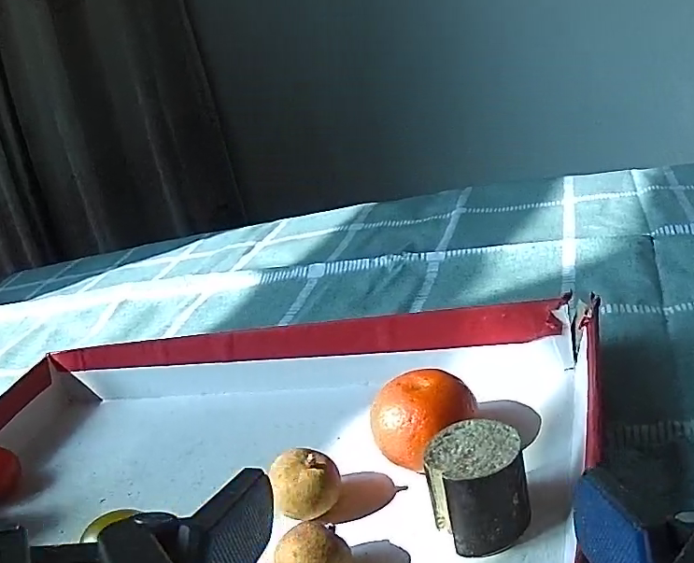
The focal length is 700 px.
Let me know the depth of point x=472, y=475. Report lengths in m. 0.21 m
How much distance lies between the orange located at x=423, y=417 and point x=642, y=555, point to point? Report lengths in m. 0.17 m
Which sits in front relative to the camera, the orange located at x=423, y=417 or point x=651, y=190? the orange located at x=423, y=417
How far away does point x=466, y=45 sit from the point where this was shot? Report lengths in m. 1.10 m
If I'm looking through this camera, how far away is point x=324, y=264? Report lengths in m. 0.51 m
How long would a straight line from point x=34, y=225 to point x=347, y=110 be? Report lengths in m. 0.60 m
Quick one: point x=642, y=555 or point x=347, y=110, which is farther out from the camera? point x=347, y=110
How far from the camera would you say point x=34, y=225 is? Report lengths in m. 1.08 m
